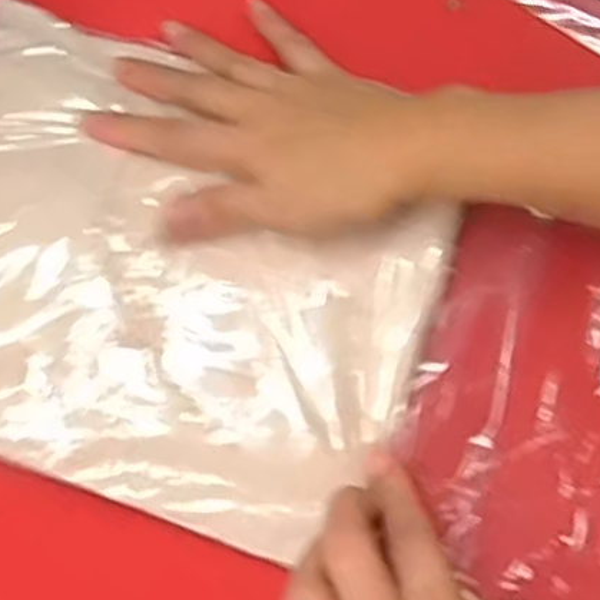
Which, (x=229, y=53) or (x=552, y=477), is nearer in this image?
(x=552, y=477)

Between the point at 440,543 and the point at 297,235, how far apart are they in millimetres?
140

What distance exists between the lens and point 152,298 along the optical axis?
0.408m

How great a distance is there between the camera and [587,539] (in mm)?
372

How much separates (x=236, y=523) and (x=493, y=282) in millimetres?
150

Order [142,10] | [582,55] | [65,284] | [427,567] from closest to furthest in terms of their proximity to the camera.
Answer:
[427,567]
[65,284]
[582,55]
[142,10]

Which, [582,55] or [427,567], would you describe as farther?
[582,55]

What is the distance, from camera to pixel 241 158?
408 millimetres

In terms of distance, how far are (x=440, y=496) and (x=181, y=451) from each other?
10.7 cm

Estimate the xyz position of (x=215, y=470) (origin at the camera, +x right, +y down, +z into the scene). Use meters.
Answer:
(-0.034, 0.068, 0.390)

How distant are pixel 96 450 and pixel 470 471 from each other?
15.1cm

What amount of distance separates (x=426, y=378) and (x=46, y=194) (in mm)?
186

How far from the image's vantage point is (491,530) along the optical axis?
37.6cm

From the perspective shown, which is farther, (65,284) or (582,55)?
(582,55)

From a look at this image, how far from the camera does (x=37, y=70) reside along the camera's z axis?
44.3 centimetres

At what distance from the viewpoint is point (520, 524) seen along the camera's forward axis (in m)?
0.375

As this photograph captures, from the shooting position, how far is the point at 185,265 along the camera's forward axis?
0.415 meters

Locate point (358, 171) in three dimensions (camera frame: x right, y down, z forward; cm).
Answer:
(2.4, -5.3, 37.5)

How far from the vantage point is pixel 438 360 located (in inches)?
16.27

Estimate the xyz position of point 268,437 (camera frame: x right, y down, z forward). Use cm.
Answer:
(-1.3, 5.6, 39.5)

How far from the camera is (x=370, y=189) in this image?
0.377m

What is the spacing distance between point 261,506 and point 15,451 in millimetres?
104

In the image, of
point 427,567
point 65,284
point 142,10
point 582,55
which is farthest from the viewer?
point 142,10
